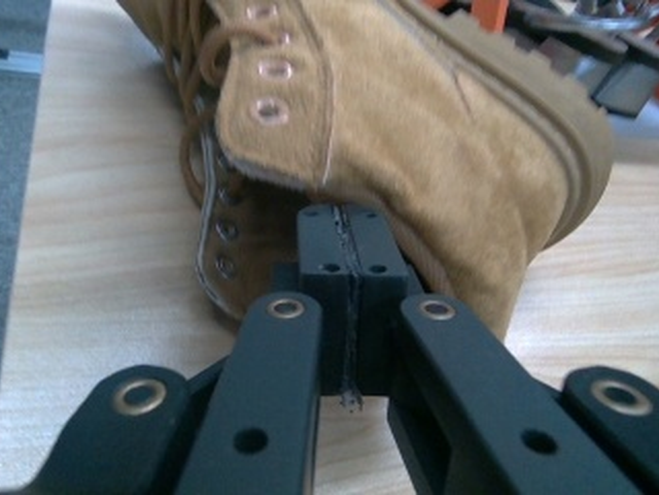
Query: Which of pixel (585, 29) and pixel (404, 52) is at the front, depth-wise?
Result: Pixel (404, 52)
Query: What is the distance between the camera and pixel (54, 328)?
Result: Roughly 14.1 centimeters
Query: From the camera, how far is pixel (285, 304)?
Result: Roughly 7.9 centimeters
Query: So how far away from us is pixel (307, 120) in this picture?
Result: Roughly 10.9 centimeters
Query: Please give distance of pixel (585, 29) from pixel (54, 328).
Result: Roughly 35.9 centimeters
